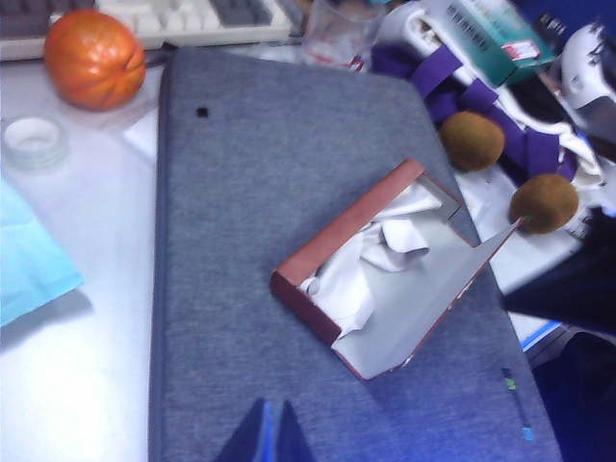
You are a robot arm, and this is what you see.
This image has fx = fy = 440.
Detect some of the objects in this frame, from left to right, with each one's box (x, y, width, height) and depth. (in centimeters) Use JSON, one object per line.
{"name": "light blue packet", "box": [0, 179, 84, 147], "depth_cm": 26.8}
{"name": "white keyboard", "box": [0, 0, 294, 61], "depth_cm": 42.9}
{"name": "white tape roll", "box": [2, 116, 65, 54], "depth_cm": 33.8}
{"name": "orange pumpkin", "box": [44, 9, 101, 101], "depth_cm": 34.5}
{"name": "gray fabric mat", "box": [150, 48, 410, 414], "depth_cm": 37.5}
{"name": "open brown box", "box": [270, 159, 248, 220], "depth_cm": 33.8}
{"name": "white tissue paper", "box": [299, 182, 144, 156], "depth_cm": 33.9}
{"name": "clear plastic cup", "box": [301, 0, 85, 70], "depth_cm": 46.4}
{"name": "purple strap", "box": [372, 45, 206, 136], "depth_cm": 48.5}
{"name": "teal box", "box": [423, 0, 132, 87], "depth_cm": 48.9}
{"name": "brown kiwi fruit", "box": [440, 111, 65, 60], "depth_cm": 46.8}
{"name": "brown kiwi fruit", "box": [509, 173, 69, 61], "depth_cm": 44.1}

